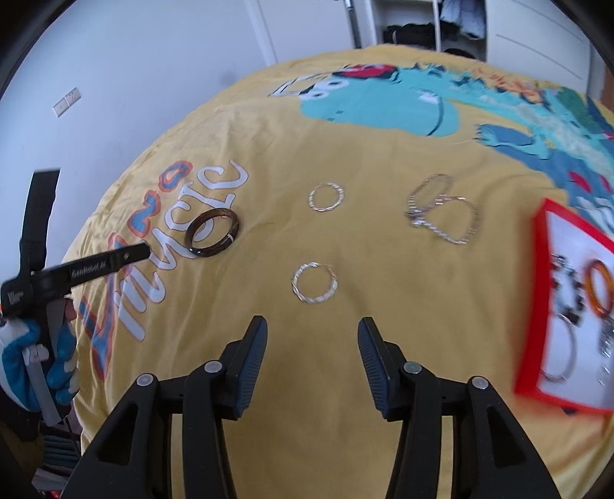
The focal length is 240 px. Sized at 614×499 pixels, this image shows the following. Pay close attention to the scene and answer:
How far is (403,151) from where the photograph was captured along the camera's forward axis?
274mm

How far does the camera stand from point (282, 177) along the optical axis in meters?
0.297

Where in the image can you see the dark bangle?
(212, 237)

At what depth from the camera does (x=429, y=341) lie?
0.163 meters

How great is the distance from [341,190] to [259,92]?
21.19 inches

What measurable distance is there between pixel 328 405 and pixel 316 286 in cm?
10.2

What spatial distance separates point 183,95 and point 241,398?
5.999ft

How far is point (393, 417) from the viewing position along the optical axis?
6.4 centimetres

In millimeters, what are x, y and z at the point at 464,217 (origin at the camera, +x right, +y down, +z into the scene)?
(159, -46, 209)

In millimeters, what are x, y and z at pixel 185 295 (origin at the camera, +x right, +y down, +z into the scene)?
(-137, 37, 228)

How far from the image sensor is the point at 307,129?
1.148 feet

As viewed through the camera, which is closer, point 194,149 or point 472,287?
point 472,287

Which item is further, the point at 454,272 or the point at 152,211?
the point at 152,211

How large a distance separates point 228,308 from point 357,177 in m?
0.204

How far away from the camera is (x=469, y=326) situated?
0.159m

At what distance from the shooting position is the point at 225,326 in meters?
0.202

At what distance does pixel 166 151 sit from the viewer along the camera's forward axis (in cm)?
47.7
